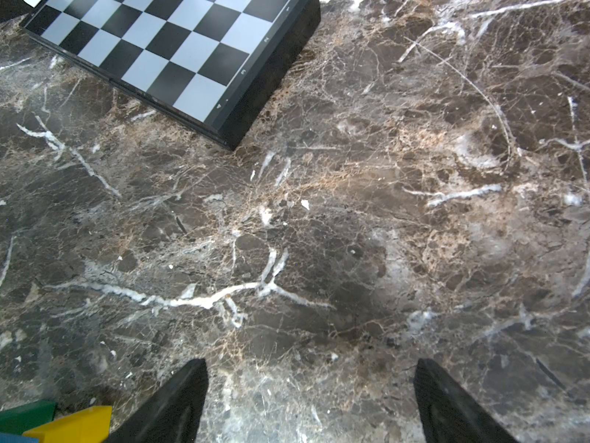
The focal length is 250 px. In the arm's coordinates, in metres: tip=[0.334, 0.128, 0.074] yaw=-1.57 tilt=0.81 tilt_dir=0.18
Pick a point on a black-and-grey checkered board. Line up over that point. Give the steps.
Black-and-grey checkered board: pixel (176, 48)
Spot straight below the gripper: (329, 350)
Error right in the picture ~ -0.119 m
Error up in the picture ~ 0.217 m
Picture right, in the arm's axes = (cos(yaw), sin(yaw)) = (cos(-1.57), sin(-1.57)) = (0.001, -1.000)
Picture up, in the arm's axes = (-sin(yaw), cos(yaw)) = (1.000, 0.001)
Move = error right * picture right + error up * picture up = -0.119 * (0.001, -1.000) + 0.217 * (1.000, 0.001) = (0.217, 0.119) m
Target = tip + move = (0.334, 0.128) + (0.217, 0.119) = (0.551, 0.247) m
Distance to move = sqrt(0.217**2 + 0.119**2) = 0.247 m
Already lined up (within 0.02 m)? 0.247 >= 0.02, so no
